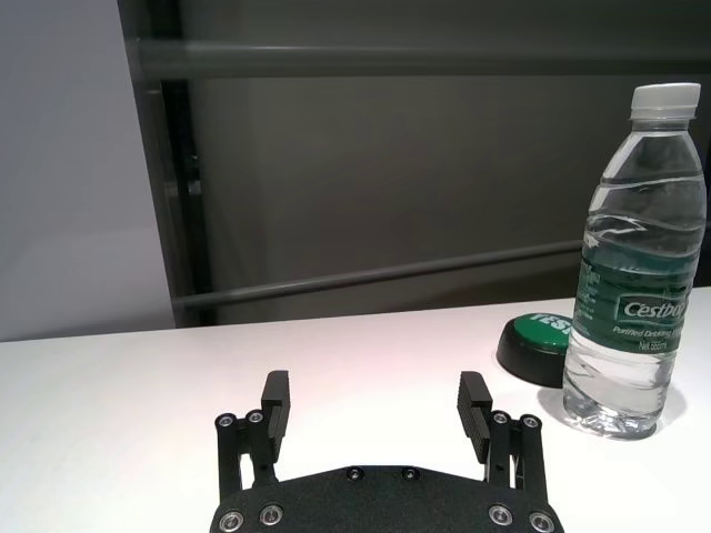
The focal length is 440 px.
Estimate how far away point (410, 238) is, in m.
0.933
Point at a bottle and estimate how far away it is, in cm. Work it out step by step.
Pixel: (633, 279)
Opposite edges: (603, 436), (673, 83)
Size in pixels = √((673 − 603)² + (436 − 83)²) = 360 px
Physical size ≈ 22.2 cm
Depth = focal length × physical size / size in pixels = 440 × 22.2 / 360 = 27.1 cm
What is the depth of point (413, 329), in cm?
45.4
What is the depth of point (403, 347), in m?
0.419
